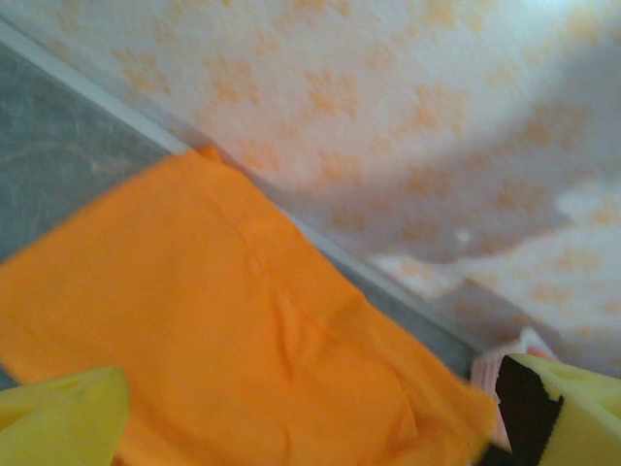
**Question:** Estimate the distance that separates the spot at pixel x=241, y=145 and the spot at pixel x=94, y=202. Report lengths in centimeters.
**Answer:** 15.9 centimeters

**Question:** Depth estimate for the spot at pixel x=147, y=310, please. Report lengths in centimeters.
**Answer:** 33.6 centimeters

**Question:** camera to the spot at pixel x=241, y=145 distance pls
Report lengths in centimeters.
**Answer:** 42.2 centimeters

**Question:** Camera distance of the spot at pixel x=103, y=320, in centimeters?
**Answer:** 31.4 centimeters

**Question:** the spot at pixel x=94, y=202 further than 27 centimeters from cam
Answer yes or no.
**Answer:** yes

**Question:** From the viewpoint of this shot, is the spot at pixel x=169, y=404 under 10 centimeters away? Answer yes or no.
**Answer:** no

